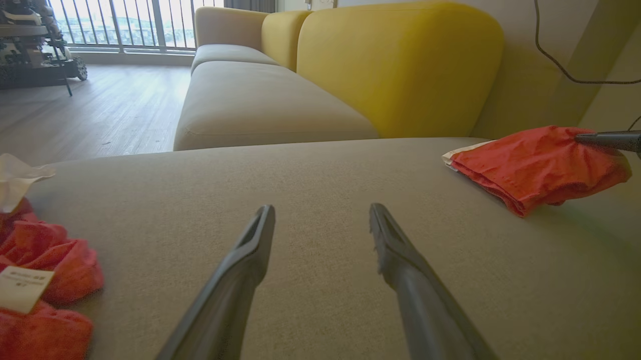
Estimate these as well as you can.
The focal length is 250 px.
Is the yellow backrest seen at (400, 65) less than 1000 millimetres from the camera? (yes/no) yes
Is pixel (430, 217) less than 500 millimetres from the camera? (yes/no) yes
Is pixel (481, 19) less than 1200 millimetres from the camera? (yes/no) yes
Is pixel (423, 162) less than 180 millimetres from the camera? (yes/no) no
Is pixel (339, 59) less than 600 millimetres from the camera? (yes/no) no
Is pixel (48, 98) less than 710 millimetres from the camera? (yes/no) no
